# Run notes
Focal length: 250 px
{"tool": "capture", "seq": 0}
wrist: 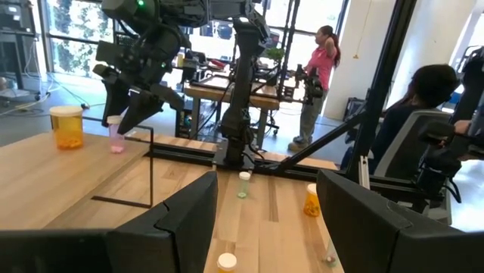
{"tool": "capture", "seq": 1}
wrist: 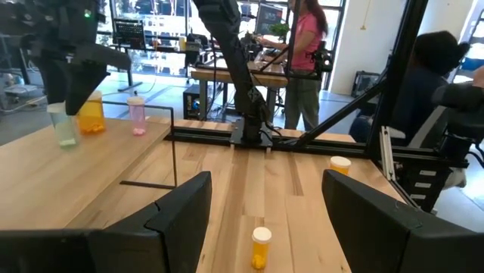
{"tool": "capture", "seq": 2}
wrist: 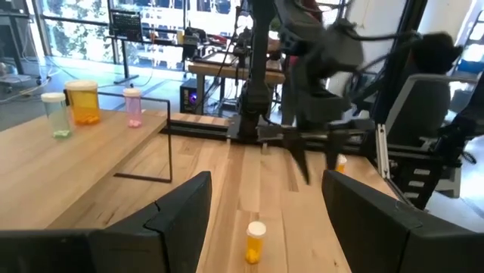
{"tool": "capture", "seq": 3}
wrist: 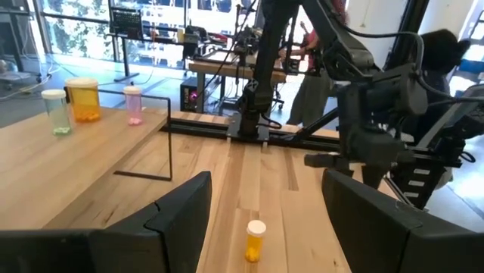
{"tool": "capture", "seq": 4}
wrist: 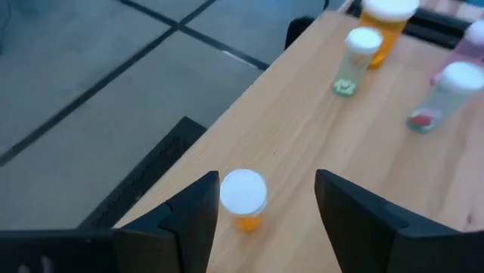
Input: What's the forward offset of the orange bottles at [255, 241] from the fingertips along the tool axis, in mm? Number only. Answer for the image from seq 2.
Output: 182
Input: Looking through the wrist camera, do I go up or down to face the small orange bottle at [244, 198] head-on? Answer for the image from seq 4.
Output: down
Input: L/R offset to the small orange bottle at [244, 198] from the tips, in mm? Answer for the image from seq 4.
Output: 10 left
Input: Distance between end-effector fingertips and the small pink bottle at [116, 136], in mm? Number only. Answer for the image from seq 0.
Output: 392
